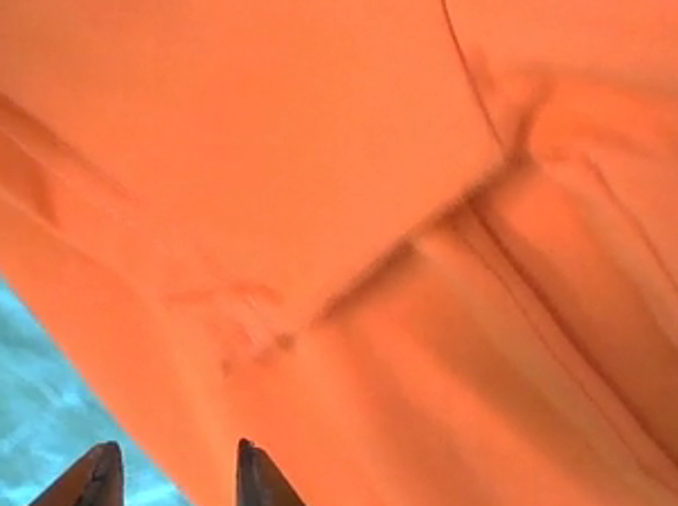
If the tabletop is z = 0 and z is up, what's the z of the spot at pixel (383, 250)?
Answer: 15 millimetres
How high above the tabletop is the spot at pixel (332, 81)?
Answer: 15 millimetres
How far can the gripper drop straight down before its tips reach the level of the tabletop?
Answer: 73 millimetres
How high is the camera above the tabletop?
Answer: 182 millimetres
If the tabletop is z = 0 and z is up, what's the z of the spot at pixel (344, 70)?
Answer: 15 millimetres
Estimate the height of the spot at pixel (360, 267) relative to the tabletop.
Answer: 15 millimetres
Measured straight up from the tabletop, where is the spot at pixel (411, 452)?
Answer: 0 millimetres
